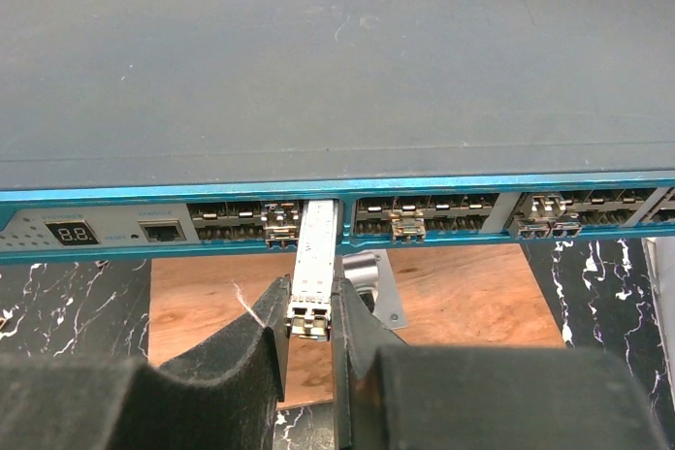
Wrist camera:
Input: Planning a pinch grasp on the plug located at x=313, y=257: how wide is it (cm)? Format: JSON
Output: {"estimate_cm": 1.2}
